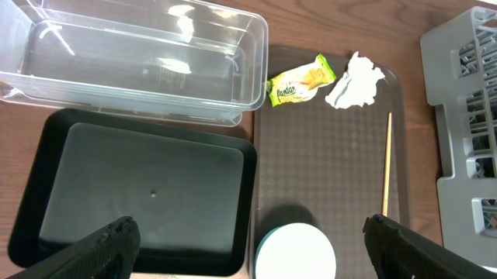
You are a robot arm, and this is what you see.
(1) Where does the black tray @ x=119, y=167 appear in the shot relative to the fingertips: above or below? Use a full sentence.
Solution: The black tray @ x=119, y=167 appears above the fingertips in the shot.
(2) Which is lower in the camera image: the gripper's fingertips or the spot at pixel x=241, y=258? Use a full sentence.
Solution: In the camera image, the spot at pixel x=241, y=258 appears lower than the gripper's fingertips.
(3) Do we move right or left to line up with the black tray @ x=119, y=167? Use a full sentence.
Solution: To bring the tool in line with the black tray @ x=119, y=167, nudge it left.
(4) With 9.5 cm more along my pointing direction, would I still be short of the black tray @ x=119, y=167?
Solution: yes
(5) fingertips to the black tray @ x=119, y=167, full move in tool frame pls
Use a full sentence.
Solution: The hand-frame displacement from the fingertips to the black tray @ x=119, y=167 is 18.1 cm left, 11.5 cm down and 22.5 cm forward.
